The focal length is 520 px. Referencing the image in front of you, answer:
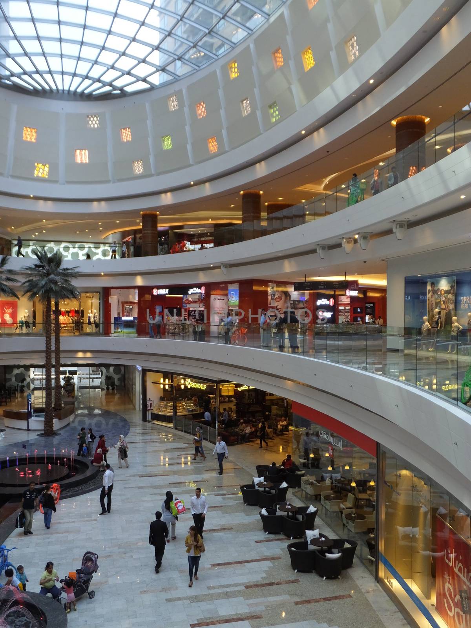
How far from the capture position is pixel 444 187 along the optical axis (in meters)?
10.4

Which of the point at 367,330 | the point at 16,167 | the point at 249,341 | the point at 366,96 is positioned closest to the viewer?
the point at 367,330

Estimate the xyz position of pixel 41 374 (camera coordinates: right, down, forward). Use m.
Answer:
(-13.41, 4.20, 35.88)

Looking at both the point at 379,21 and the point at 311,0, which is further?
the point at 311,0

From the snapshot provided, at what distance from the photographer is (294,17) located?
18438mm

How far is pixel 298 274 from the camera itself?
2348 cm

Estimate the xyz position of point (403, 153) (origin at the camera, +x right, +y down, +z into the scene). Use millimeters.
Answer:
(4119, -3927, 12688)

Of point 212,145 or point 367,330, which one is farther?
point 212,145

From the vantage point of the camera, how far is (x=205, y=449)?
80.5 ft

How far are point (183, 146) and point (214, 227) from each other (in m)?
7.28

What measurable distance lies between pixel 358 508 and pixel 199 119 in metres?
20.3

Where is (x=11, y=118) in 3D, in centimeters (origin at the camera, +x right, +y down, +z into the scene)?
(-1249, -1092, 2891)

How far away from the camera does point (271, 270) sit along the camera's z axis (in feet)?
77.0

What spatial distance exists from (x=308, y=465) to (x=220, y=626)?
8.76 meters

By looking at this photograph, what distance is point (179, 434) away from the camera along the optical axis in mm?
27359

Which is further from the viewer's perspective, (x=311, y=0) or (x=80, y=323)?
(x=80, y=323)

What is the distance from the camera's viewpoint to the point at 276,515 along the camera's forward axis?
585 inches

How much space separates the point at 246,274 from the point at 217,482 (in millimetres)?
10392

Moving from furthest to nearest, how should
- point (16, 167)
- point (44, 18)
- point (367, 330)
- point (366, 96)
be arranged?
point (16, 167), point (44, 18), point (366, 96), point (367, 330)

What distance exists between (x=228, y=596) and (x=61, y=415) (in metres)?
19.5

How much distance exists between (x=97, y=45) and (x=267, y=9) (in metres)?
9.59

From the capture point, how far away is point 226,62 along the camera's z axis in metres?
23.8

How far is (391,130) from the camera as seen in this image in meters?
16.2
